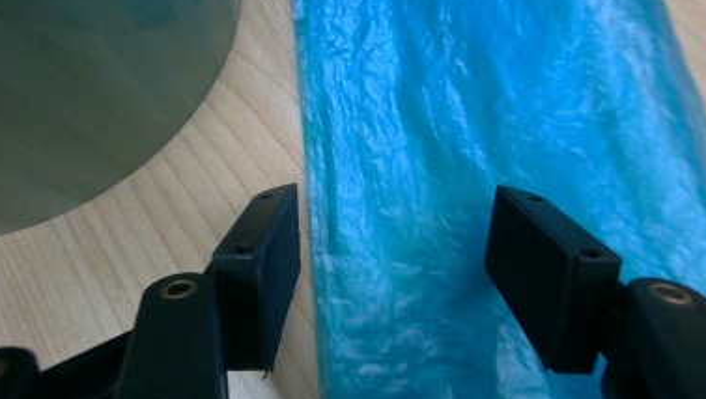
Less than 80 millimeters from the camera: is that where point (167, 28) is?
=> no
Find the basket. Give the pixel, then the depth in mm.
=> not visible
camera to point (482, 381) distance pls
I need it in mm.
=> 104 millimeters
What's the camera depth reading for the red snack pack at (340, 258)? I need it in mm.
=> not in the image
